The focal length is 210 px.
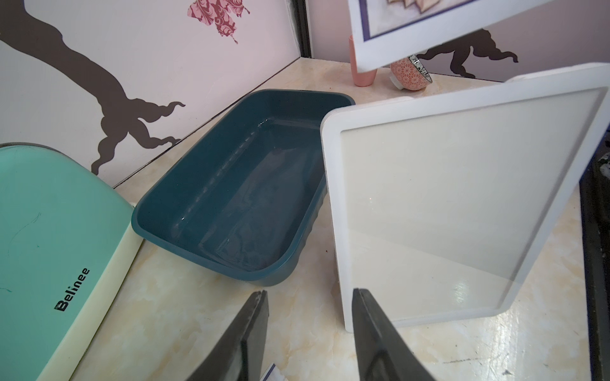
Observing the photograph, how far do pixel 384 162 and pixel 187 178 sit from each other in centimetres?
34.2

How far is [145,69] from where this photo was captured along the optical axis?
1.501ft

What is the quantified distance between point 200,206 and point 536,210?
16.11 inches

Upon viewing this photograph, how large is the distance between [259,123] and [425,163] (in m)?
0.430

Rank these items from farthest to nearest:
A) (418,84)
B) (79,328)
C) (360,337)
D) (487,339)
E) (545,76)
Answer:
(418,84) → (79,328) → (487,339) → (545,76) → (360,337)

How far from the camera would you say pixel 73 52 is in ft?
1.218

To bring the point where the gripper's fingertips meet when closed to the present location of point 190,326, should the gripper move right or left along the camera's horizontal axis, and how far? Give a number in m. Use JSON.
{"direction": "left", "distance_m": 0.140}

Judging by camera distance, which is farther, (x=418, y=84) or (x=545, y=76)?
(x=418, y=84)

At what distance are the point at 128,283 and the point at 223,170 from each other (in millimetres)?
216

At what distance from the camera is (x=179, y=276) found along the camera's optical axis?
0.967 ft

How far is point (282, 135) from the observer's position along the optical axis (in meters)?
0.467

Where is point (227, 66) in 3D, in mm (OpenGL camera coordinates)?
(-228, 309, -603)

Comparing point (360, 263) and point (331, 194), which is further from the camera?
point (360, 263)

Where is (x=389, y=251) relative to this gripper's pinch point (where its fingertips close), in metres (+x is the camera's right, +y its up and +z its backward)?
(0.062, 0.001, -0.067)

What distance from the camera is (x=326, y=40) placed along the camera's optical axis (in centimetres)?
72.9

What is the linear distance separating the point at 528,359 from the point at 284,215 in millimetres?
300

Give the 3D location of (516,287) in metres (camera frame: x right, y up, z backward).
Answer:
(0.185, -0.087, -0.188)

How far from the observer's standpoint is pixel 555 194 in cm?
13.6

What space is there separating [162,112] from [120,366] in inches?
18.19

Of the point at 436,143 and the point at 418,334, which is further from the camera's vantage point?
the point at 418,334

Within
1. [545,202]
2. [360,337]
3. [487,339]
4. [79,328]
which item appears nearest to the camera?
[360,337]

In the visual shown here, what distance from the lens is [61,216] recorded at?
9.52 inches

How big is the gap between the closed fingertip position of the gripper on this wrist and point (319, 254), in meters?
0.200

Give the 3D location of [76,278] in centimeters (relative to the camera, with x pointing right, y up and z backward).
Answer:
(-27.0, -10.5, -24.8)

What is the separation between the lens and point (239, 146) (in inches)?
18.14

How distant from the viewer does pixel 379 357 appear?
64mm

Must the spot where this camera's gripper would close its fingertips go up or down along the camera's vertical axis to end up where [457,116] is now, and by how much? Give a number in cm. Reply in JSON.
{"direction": "up", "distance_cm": 8.4}
